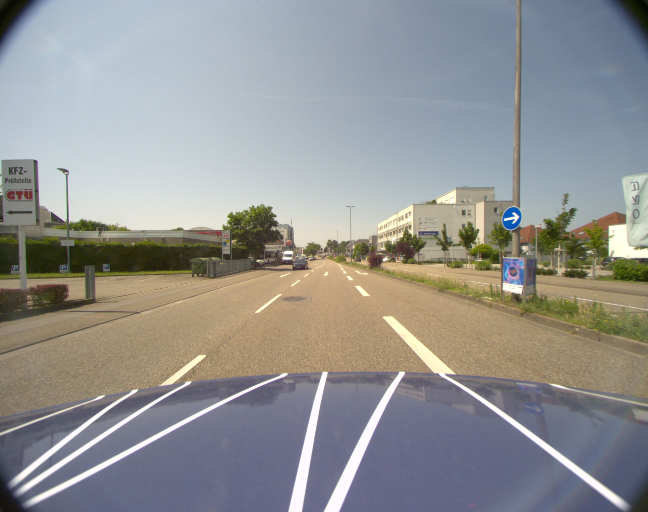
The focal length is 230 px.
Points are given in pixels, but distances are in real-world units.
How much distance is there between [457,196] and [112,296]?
64.2 metres

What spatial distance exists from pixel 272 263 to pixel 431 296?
39087 millimetres

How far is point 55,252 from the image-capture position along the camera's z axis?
63.1 feet

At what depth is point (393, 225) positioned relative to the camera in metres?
71.7

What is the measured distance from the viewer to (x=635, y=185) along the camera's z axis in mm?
12496

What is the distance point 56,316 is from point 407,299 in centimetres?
1090

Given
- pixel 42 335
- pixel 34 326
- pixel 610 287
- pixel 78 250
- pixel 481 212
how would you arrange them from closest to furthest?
1. pixel 42 335
2. pixel 34 326
3. pixel 610 287
4. pixel 78 250
5. pixel 481 212

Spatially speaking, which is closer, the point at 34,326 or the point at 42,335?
the point at 42,335

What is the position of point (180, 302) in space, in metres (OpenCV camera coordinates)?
(-5.68, 1.73, 8.96)

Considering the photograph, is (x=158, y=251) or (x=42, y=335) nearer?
(x=42, y=335)

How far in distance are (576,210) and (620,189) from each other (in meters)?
3.06

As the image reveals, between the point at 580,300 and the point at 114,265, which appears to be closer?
the point at 580,300

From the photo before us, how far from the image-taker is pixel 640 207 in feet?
40.7

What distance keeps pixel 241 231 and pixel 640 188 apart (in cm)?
3060

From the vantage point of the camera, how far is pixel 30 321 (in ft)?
19.9

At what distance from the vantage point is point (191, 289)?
12006mm

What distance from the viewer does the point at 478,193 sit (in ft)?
183

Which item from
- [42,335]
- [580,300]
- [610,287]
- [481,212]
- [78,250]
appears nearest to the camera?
[42,335]

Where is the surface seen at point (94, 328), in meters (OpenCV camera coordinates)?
(-5.81, 1.74, 5.72)

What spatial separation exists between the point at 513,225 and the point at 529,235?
93.1 m

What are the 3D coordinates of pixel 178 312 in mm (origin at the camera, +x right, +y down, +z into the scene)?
(-4702, 1734, 7281)

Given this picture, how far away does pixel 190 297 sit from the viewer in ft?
32.6

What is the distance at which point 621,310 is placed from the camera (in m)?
7.14
